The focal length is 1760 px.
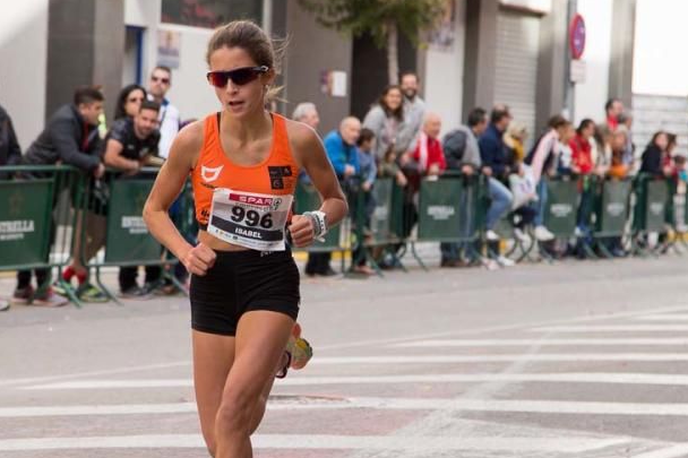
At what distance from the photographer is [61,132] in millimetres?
15740

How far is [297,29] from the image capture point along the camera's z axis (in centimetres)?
3167

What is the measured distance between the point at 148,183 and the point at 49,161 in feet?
3.19

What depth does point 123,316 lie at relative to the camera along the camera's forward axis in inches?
596

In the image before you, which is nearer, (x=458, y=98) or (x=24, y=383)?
(x=24, y=383)

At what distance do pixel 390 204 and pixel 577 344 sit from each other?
22.9 ft

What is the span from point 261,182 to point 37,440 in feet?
10.6

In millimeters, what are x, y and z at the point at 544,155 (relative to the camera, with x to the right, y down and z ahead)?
(2730, -999, 23990)

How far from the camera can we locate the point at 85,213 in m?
15.8

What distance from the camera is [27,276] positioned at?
15.9m

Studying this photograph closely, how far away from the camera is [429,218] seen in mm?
21202

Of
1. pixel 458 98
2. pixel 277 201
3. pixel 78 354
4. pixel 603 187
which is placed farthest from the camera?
pixel 458 98

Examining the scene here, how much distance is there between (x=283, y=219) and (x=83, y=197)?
10.0m

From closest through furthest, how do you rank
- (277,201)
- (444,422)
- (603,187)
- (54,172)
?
(277,201) < (444,422) < (54,172) < (603,187)

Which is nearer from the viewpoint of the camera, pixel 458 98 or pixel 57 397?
pixel 57 397

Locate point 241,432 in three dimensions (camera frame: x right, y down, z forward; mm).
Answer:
(-337, 671, 5762)

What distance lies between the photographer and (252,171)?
594 cm

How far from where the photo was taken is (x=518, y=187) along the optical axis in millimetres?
22920

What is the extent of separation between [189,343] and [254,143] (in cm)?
738

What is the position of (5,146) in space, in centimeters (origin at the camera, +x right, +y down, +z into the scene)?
(-299, -73, 1543)

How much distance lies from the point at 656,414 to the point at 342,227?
9.62 m

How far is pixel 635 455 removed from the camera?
881 centimetres

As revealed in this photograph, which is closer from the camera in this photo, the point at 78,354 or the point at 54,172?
the point at 78,354
